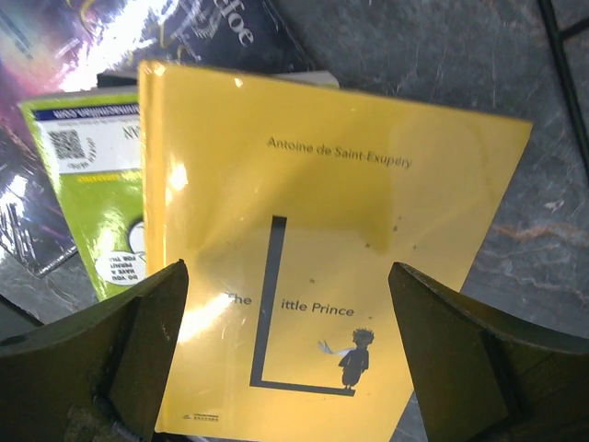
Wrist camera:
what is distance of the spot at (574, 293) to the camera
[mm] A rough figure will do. 241 mm
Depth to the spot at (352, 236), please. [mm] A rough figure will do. 156 mm
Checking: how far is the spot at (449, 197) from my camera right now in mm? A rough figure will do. 148 mm
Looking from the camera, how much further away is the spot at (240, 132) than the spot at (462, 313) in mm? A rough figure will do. 45 mm
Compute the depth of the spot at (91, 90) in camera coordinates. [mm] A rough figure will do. 147 mm
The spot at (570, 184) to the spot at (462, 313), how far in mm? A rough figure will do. 180 mm
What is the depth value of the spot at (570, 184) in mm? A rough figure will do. 213 mm
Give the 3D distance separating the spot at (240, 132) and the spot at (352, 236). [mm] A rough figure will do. 64 mm
